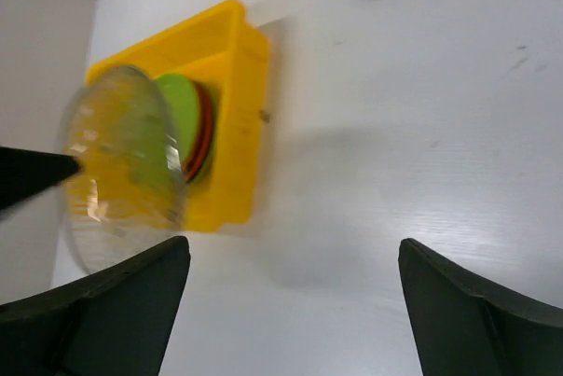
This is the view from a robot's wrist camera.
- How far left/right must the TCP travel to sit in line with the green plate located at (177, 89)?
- 0.154 m to the left
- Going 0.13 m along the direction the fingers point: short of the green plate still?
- yes
